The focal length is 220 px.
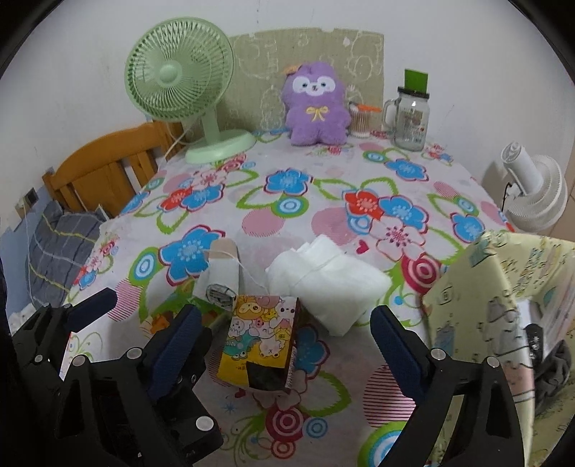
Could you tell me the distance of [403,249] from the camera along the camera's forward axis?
21.6 cm

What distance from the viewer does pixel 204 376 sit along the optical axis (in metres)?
0.15

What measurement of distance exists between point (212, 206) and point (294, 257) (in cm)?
17.6

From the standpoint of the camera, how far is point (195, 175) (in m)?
0.39

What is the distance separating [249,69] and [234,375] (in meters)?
0.60

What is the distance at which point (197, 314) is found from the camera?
10.6 cm

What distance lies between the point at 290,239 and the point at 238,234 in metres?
0.06

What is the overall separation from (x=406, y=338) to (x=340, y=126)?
43.1 cm

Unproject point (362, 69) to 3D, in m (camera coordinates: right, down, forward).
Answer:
(0.187, -0.433, 0.390)

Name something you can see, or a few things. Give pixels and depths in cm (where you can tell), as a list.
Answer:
- patterned bin (503, 305)
- white cloth (327, 280): 16.8 cm
- yellow pack (261, 341): 14.3 cm
- grey roll (221, 296): 16.2 cm

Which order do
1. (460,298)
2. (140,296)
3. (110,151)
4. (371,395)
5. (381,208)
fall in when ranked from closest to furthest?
(460,298), (371,395), (140,296), (381,208), (110,151)

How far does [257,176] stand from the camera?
1.151 feet

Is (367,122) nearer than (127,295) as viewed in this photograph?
No

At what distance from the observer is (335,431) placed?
0.366 feet

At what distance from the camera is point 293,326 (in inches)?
5.92

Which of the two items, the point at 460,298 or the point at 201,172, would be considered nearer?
the point at 460,298

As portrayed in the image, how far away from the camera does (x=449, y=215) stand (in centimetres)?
24.7

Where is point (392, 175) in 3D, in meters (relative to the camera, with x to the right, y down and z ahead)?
(0.177, -0.119, 0.325)
